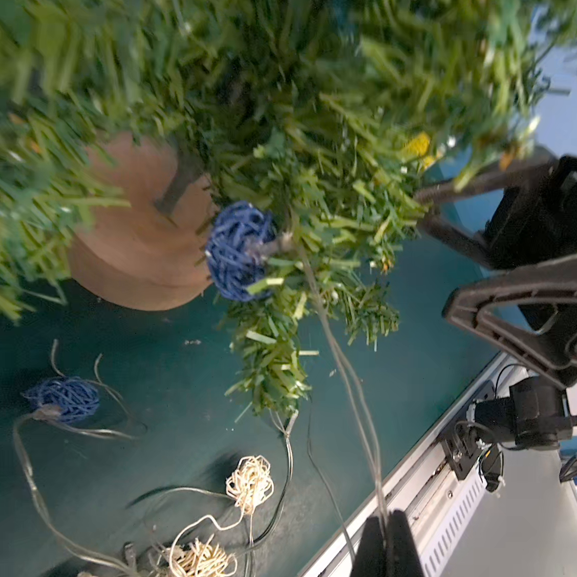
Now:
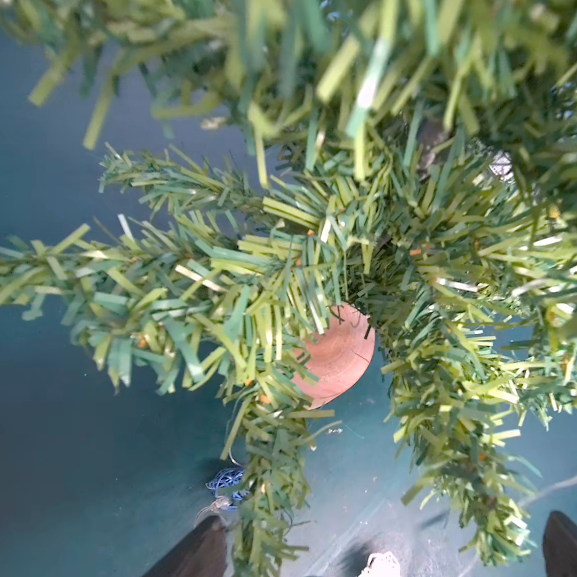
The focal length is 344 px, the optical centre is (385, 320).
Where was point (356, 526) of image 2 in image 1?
[222, 434]
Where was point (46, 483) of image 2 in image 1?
out of view
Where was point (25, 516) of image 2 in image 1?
out of view
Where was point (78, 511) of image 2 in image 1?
out of view
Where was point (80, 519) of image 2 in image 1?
out of view
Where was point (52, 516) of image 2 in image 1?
out of view
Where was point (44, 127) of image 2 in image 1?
out of view
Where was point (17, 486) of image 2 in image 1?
out of view
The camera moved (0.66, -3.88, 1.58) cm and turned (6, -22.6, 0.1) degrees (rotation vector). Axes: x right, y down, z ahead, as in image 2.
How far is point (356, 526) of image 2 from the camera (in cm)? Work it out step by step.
In image 1: (222, 434)
Lens distortion: small, but non-square pixels can throw off triangulation
Depth ≈ 27.0 cm
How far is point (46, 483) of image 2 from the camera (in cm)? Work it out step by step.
In image 1: out of view, so can't triangulate
Depth ≈ 20.2 cm
